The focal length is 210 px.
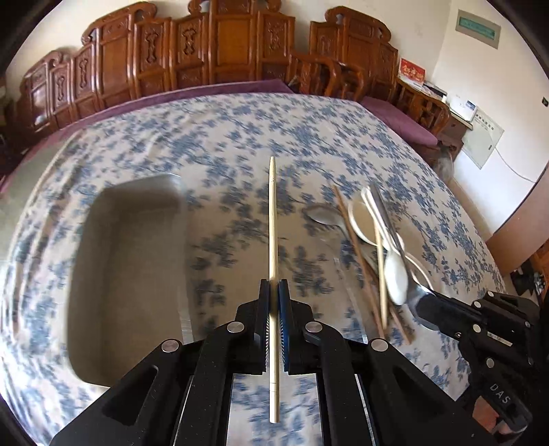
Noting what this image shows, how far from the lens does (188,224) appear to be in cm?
23.5

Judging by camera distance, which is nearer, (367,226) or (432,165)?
(367,226)

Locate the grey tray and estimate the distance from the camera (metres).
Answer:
(130,274), 0.188 metres

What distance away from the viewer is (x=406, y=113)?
3.500ft

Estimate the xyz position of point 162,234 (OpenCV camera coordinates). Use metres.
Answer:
(-0.131, 0.001, 0.221)

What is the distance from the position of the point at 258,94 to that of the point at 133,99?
2.984ft

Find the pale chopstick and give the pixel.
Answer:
(273, 219)

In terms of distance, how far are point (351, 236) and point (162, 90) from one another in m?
1.259

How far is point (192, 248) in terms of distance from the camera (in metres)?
0.218

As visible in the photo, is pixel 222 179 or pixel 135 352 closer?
pixel 135 352

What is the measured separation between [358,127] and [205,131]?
1.229 ft

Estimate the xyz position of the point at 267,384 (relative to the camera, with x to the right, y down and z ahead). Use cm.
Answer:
(-0.6, 13.0, 14.8)

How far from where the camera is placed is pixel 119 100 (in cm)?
80.0

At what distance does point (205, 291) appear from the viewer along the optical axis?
7.60 inches

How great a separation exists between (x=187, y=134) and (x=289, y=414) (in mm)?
455

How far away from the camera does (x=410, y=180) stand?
0.353m

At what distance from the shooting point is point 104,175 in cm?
27.6

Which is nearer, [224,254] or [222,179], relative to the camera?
[224,254]

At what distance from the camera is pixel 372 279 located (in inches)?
8.57
